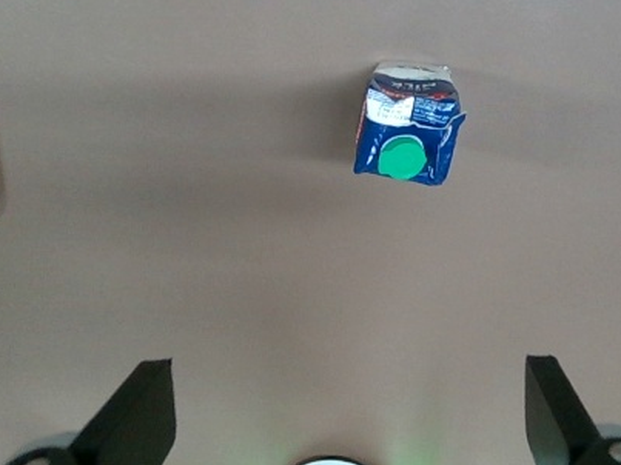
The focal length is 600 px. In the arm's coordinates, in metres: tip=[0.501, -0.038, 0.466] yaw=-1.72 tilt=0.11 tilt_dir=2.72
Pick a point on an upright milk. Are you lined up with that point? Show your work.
Upright milk: at (409, 125)
Spot straight below the gripper: (381, 150)
Offset right in the image ~ 0.020 m
Offset up in the image ~ 0.018 m
Image right, in the arm's axes = (cos(yaw), sin(yaw)) = (cos(-1.72), sin(-1.72)) = (-0.149, -0.989)
Image up, in the arm's axes = (-sin(yaw), cos(yaw)) = (0.989, -0.149)
Move = offset right * image right + offset up * image up = 0.020 * (-0.149, -0.989) + 0.018 * (0.989, -0.149) = (0.015, -0.022) m
New position = tip + move = (0.501, -0.038) + (0.015, -0.022) = (0.516, -0.060) m
Distance to move = sqrt(0.015**2 + (-0.022)**2) = 0.027 m
Lined up (within 0.02 m)? 0.027 >= 0.02, so no
